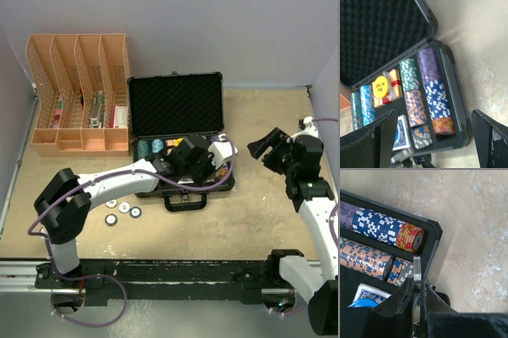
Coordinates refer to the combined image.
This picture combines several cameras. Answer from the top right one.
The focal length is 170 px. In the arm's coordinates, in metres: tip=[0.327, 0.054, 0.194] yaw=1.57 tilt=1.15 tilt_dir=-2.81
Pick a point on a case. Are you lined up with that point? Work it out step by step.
Case: pixel (451, 77)
Going straight down, the gripper lands at: (496, 115)
Offset right in the picture ≈ -0.065 m
Offset up in the picture ≈ 0.070 m
Picture right, in the arm's axes = (cos(yaw), sin(yaw)) = (cos(1.57), sin(1.57)) = (0.001, 1.000)
Picture up, in the arm's axes = (-sin(yaw), cos(yaw)) = (-1.000, 0.001)
Move = offset right × picture right + offset up × picture up = -0.065 × (0.001, 1.000) + 0.070 × (-1.000, 0.001) = (-0.070, -0.065) m
Target = tip + move = (0.327, 0.054) + (-0.070, -0.065) = (0.257, -0.011) m
Distance to move = √((-0.070)² + (-0.065)²) = 0.096 m
Lined up (within 0.02 m)? 0.096 ≥ 0.02, so no
